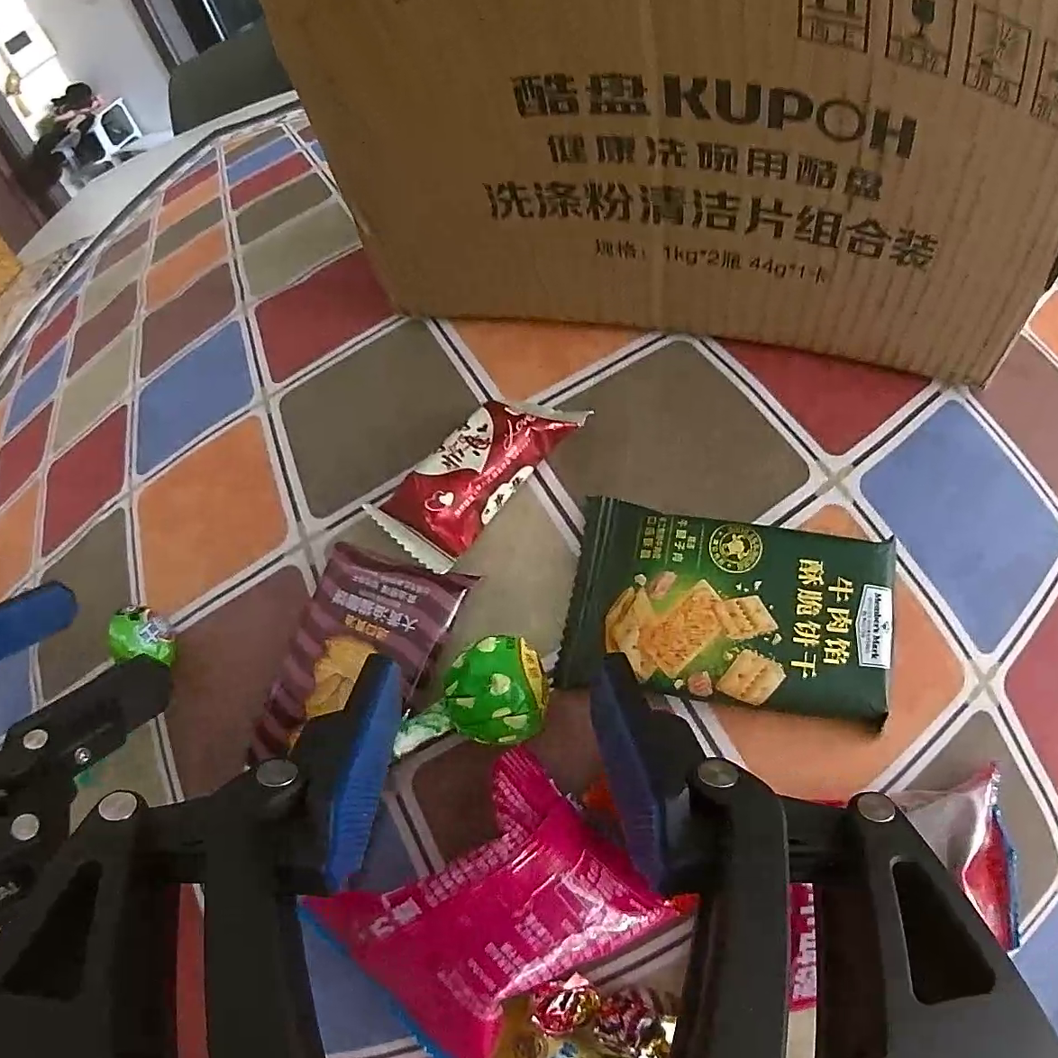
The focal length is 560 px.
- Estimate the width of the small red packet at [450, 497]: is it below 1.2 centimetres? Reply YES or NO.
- NO
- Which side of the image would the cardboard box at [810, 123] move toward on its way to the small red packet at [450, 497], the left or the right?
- left
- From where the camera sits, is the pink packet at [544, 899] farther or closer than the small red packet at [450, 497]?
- closer
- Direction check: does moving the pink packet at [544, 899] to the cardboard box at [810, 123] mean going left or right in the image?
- right
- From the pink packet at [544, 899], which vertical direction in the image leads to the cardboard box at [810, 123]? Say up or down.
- up
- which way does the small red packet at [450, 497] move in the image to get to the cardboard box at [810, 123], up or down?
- up
